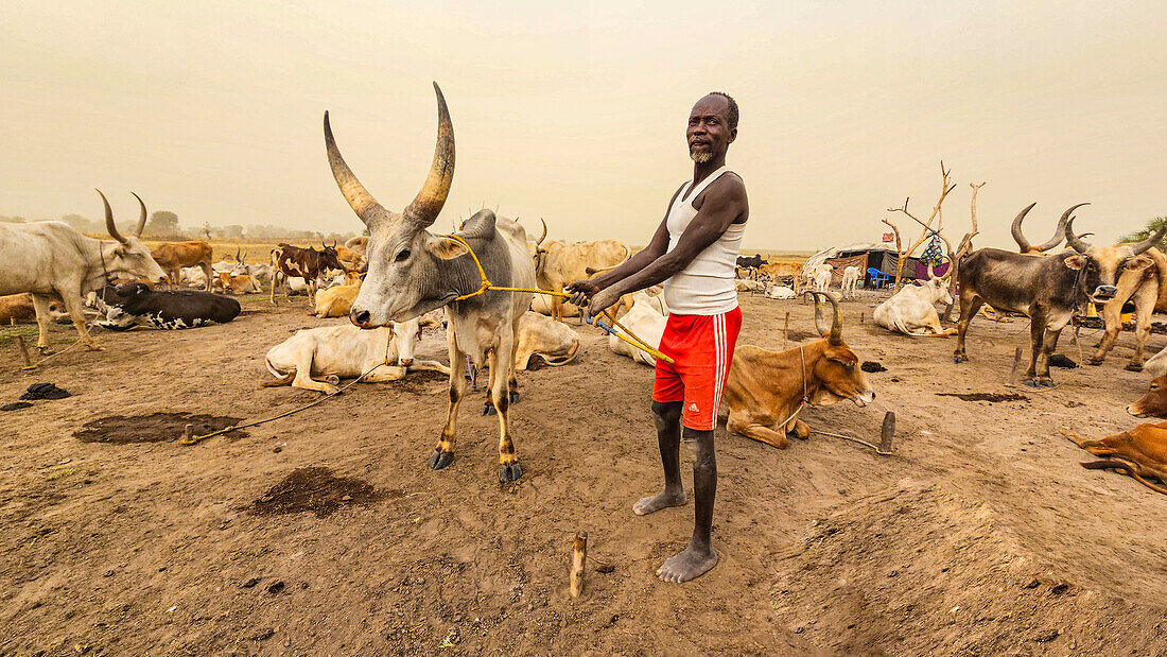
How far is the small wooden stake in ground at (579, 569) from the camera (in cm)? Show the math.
Endpoints: (581, 532), (574, 597)
Physical size ≈ 38.3 cm
Apparent size = √((581 − 574)² + (597 − 532)²) = 65 px
Focal length ≈ 410 px
Depth = focal length × physical size / apparent size = 410 × 38.3 / 65 = 241.6 cm
